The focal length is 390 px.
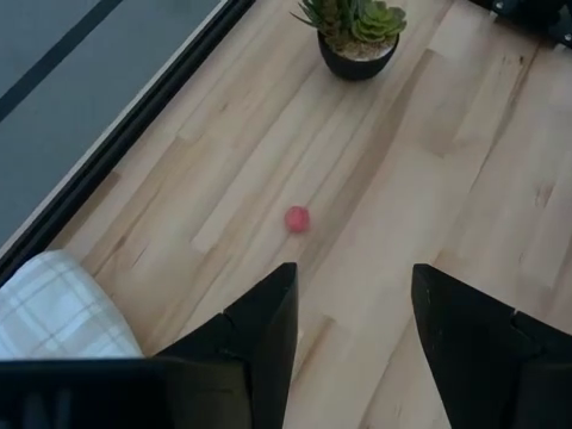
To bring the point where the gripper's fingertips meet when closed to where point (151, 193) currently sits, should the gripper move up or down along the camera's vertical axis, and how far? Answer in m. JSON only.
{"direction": "up", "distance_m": 0.045}

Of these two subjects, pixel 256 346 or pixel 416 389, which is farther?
pixel 416 389

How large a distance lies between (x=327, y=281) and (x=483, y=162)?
0.254m

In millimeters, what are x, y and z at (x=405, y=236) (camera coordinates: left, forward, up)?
(-141, 444, -26)

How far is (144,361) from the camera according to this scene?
0.036 m

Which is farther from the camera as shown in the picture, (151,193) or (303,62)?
(303,62)

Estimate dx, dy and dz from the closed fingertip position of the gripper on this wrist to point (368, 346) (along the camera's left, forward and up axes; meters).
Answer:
(-0.069, 0.297, -0.121)

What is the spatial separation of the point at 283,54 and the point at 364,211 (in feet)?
0.817

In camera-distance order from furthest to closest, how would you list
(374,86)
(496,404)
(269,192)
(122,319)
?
(374,86)
(269,192)
(122,319)
(496,404)

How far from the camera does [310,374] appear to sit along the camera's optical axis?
1.305 ft

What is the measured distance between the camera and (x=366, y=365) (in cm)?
39.9

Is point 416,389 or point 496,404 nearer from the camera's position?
point 496,404

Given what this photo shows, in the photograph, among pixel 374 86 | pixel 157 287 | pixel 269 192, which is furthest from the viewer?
pixel 374 86

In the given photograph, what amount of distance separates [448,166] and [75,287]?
1.421 feet

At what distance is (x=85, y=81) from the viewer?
1.559 metres

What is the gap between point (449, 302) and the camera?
0.078m

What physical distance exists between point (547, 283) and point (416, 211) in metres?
0.173

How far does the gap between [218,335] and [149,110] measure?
0.480 m

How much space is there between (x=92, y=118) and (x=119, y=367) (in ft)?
5.469

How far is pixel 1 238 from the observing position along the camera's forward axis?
4.428 ft

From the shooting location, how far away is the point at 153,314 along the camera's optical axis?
1.387 feet

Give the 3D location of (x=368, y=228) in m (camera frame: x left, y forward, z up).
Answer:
(-0.098, 0.448, -0.016)

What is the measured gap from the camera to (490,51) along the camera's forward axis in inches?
20.82

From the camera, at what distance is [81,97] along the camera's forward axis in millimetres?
1536

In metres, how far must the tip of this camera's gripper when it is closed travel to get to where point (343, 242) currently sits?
0.339

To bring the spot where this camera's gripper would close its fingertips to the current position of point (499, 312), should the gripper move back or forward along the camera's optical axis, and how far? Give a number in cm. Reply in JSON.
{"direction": "back", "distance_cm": 3.8}

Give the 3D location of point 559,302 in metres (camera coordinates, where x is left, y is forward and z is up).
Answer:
(-0.315, 0.413, -0.101)
